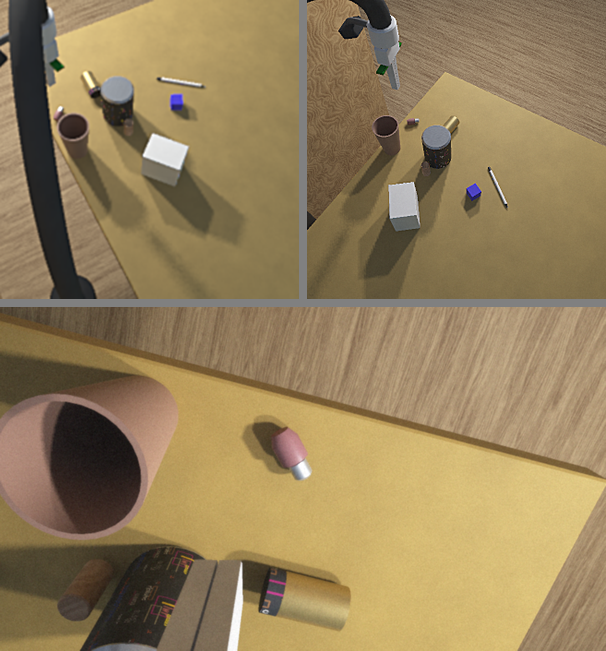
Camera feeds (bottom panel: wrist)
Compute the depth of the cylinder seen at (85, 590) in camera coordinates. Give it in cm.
31.4 centimetres
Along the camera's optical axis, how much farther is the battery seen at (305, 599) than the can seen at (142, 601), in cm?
5.0 centimetres
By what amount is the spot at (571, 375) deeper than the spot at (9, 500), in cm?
87.0 centimetres
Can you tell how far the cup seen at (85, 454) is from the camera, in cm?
27.1 centimetres
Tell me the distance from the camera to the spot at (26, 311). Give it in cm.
99.9 centimetres
